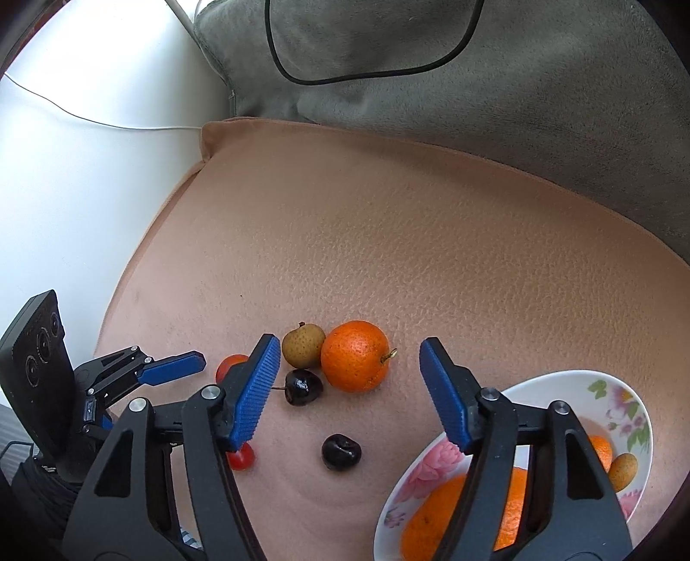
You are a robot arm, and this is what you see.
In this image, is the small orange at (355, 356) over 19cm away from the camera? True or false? False.
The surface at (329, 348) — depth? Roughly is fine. It's roughly 14cm from the lens.
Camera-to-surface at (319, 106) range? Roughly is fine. Depth: 23cm.
